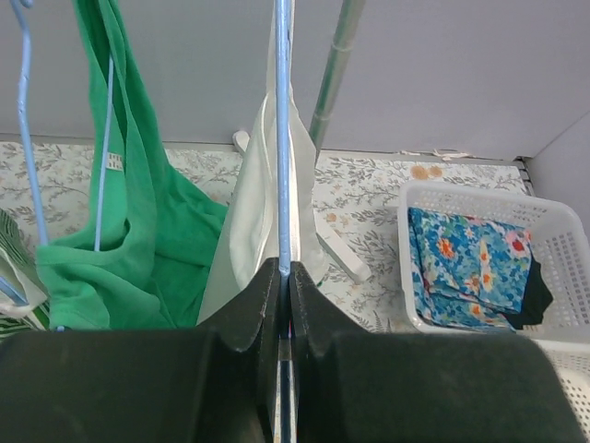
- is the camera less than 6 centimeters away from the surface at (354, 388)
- yes
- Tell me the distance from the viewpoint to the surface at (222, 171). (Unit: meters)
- 0.700 meters
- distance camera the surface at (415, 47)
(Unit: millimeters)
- 571 millimeters
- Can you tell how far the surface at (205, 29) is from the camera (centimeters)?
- 52.5 centimeters
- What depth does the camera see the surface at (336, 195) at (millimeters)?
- 715 millimeters
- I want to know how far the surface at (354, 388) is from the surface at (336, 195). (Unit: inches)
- 27.3 inches
